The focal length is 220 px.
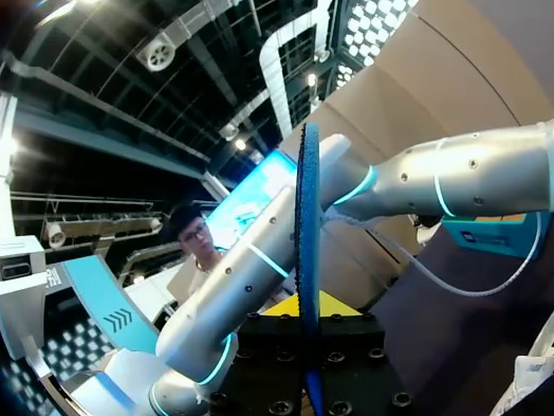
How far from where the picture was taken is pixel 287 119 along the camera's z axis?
6406 millimetres

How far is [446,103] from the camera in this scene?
1591 millimetres

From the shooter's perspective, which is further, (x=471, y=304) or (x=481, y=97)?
(x=481, y=97)

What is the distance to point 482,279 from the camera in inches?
15.89

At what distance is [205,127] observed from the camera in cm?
583.2

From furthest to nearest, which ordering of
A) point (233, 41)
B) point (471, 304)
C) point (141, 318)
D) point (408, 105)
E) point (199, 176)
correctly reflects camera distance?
1. point (199, 176)
2. point (233, 41)
3. point (141, 318)
4. point (408, 105)
5. point (471, 304)

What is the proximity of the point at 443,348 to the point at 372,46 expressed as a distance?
5952mm

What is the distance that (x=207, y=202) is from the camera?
698.0cm

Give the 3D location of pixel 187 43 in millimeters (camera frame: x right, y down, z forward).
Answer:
(-1821, -3019, 3100)

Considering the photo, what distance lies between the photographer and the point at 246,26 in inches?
142.08

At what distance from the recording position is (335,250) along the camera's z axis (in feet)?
6.513

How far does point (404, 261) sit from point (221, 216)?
1.788 metres

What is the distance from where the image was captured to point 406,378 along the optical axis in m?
0.393

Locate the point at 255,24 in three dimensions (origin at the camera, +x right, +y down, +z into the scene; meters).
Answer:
(-0.634, -3.774, 3.472)

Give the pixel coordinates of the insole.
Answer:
[308,225]

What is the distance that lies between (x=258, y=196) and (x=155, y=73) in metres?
3.804

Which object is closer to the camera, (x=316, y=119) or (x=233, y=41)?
(x=316, y=119)

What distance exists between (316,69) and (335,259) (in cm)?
568.9
